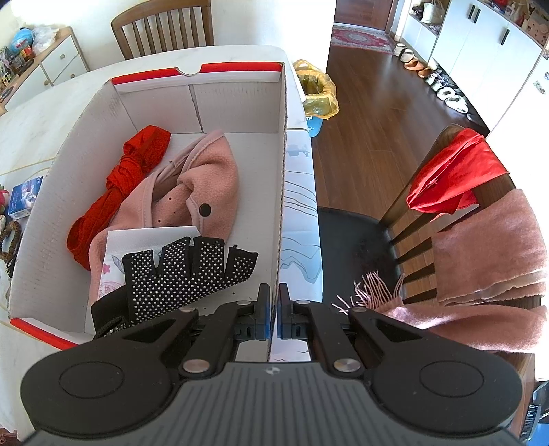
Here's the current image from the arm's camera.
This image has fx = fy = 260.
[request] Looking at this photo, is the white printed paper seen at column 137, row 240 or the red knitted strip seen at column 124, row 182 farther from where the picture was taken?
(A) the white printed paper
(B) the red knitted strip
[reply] (B) the red knitted strip
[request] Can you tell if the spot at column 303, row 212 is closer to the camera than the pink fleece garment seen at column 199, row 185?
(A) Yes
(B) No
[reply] (B) No
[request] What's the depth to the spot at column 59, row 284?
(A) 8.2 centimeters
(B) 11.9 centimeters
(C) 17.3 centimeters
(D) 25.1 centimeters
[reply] (C) 17.3 centimeters
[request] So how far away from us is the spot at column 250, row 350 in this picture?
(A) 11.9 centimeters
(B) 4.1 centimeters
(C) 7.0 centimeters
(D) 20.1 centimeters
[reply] (D) 20.1 centimeters
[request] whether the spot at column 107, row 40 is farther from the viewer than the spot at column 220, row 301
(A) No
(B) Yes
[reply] (B) Yes
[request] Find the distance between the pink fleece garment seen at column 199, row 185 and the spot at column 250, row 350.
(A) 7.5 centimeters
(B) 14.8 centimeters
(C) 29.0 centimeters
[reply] (B) 14.8 centimeters
